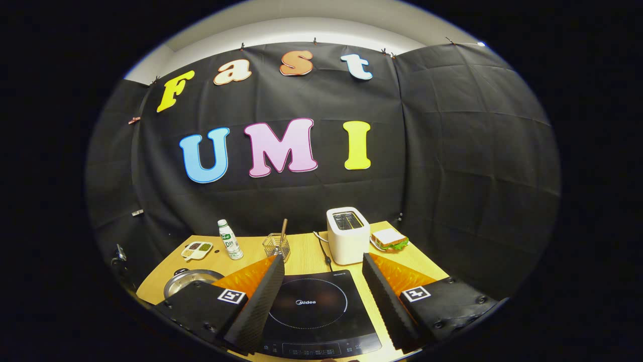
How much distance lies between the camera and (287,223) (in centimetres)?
90.2

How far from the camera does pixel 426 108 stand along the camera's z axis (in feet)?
2.39

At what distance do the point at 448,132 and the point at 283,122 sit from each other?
36.31 inches

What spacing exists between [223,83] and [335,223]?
106.9cm

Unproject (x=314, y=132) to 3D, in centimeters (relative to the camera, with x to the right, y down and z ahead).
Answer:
(-4.1, -32.3, 83.7)

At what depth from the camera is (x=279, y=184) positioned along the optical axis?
853 mm

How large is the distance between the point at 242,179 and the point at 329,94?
74.5 centimetres

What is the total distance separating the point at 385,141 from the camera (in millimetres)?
925

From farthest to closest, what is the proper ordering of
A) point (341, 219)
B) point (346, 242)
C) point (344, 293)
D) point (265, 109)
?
point (265, 109), point (341, 219), point (346, 242), point (344, 293)

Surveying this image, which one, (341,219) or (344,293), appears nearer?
(344,293)

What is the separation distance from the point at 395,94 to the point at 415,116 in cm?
24.7

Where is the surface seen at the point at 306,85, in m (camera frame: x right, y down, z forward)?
(-0.089, -0.659, 0.772)

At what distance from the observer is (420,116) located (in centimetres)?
78.8

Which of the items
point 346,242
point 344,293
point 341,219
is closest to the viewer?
point 344,293

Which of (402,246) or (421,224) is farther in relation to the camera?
(421,224)

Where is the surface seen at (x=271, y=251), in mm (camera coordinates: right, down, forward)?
(-197, 291, 558)

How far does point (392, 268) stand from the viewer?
3.95 inches

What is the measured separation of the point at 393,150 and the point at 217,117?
1.09 metres

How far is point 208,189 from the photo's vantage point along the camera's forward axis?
763 mm

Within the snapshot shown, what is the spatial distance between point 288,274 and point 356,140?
0.83 m

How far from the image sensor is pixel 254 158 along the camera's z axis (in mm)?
794

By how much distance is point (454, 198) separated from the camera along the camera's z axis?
65.6 cm
